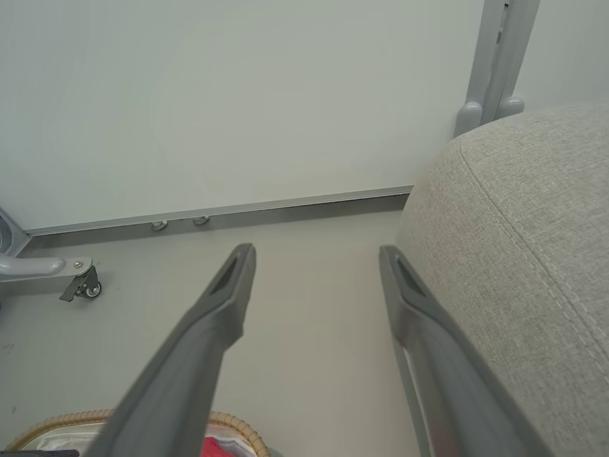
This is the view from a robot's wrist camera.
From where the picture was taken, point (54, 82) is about 46.1 cm away.
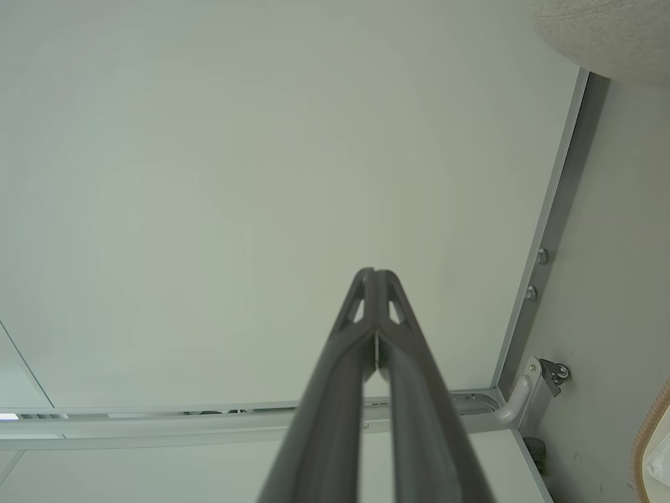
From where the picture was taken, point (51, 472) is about 72.2 cm away.
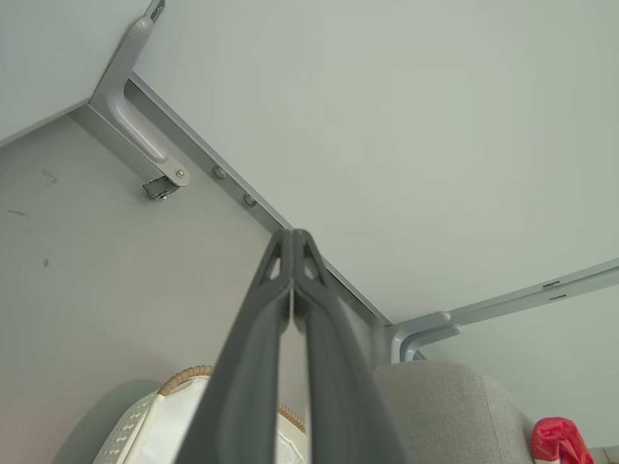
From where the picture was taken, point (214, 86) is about 55.0 cm away.
